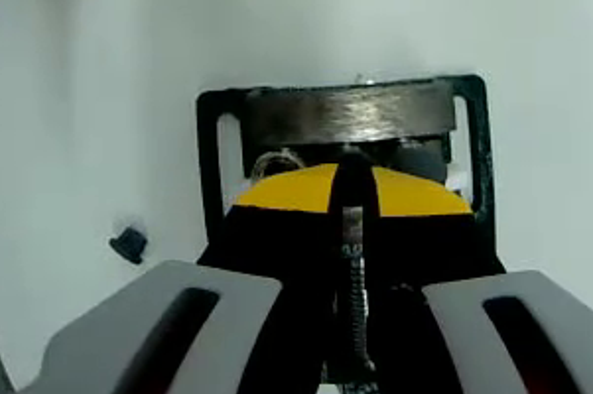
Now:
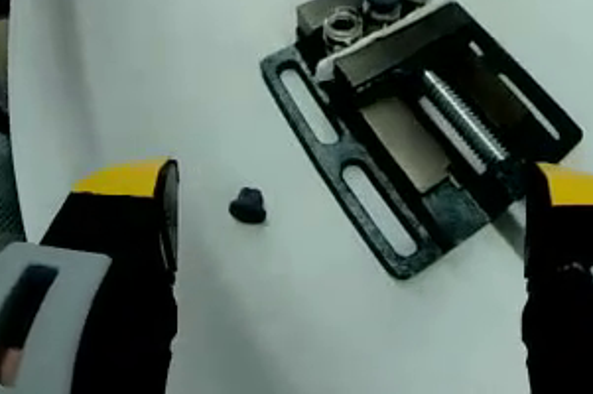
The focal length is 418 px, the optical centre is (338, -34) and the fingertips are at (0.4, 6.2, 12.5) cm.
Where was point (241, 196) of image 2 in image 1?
[124, 236]
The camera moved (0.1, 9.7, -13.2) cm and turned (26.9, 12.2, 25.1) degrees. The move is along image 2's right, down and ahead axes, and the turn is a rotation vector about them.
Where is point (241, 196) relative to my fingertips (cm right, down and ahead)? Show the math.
Match in image 1: (124, 236)
Lens distortion: too large to triangulate
Depth ~ 17.8 cm
Right of the camera ~ -4.7 cm
Down from the camera ~ 11.2 cm
From the fingertips = (right, down, depth) - fingertips = (-4.7, 11.2, 17.8) - (0.4, 6.2, 12.5) = (-5.1, 5.0, 5.3) cm
Between the fingers? no
